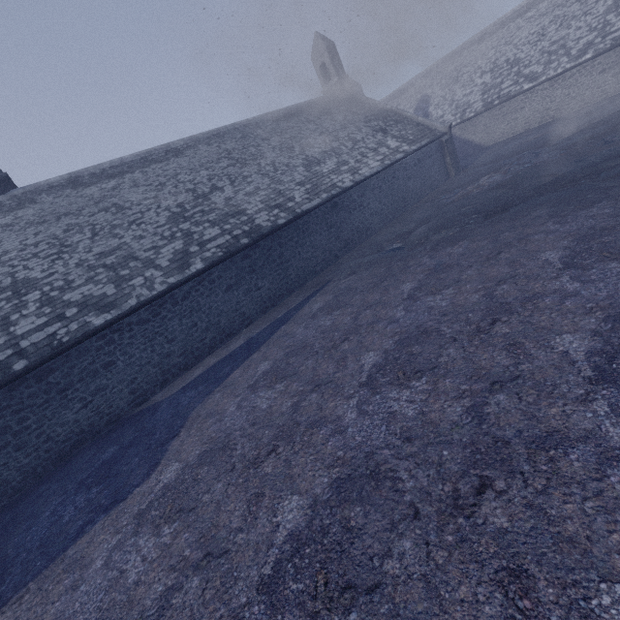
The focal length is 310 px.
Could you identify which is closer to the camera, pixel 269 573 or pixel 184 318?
pixel 269 573

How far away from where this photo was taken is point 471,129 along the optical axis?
27859mm

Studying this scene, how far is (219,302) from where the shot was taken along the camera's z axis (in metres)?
11.9

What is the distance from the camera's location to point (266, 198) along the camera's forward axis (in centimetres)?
1452

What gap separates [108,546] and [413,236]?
1323cm

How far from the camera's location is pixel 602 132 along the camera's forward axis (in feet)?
46.5

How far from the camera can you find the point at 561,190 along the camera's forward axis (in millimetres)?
10125

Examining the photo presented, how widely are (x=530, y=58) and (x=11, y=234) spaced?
3547 centimetres

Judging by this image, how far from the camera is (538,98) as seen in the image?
78.1ft

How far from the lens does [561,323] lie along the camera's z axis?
5008mm

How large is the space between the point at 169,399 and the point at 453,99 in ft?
114

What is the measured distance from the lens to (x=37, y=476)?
8758mm

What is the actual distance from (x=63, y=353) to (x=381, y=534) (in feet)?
32.2

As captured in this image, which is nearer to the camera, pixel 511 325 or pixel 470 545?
pixel 470 545

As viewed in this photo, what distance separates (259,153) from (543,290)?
1571 centimetres

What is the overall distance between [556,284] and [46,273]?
1460 centimetres

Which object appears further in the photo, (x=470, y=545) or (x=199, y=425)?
(x=199, y=425)

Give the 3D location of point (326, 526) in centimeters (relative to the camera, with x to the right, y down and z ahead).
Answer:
(21, 267, 382)

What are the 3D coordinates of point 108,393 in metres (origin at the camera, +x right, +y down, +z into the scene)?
(-6.34, 2.64, 9.78)

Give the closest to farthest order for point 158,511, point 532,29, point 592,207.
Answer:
point 158,511 < point 592,207 < point 532,29

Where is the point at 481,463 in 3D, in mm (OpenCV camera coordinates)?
(2016, 1800, 3635)

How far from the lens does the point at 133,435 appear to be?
8594 millimetres

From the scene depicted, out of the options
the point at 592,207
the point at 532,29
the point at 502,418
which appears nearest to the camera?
the point at 502,418
